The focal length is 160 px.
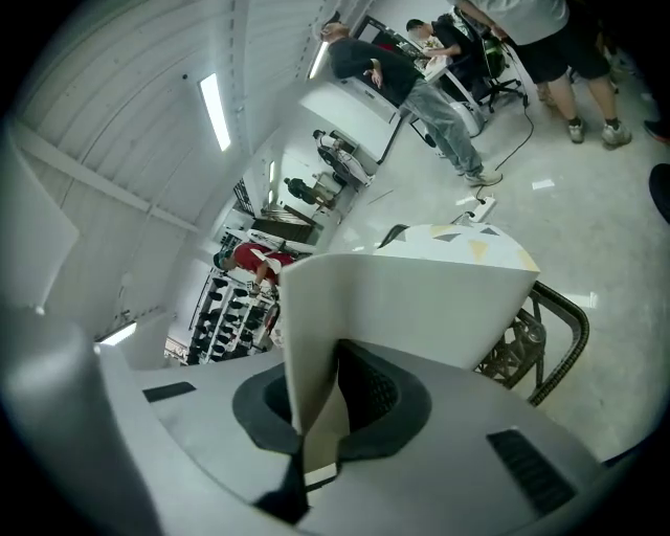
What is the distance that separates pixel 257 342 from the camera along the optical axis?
2.758 metres

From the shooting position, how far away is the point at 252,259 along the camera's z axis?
62.01 inches

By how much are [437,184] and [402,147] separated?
6.759 feet

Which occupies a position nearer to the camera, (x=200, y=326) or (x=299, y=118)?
(x=200, y=326)

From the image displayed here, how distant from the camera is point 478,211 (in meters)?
0.881

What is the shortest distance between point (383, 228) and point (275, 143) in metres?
4.453

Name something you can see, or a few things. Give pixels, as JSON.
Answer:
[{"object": "cloth", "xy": [458, 246]}]

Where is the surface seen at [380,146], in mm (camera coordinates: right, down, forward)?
(1097, -2859, 3324)

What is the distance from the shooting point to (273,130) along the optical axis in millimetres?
3261

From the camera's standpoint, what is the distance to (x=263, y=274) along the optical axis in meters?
1.567

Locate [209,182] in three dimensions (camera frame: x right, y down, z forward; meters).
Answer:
(-2.528, -1.602, 2.502)

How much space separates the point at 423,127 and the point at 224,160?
3.819m

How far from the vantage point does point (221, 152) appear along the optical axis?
2.265m

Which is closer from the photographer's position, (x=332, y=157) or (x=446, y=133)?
(x=446, y=133)

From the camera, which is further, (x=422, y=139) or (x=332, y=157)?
(x=332, y=157)

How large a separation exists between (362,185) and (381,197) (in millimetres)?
1499

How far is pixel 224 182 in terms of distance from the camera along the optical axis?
292.0cm

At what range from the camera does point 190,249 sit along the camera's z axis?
2.692 metres
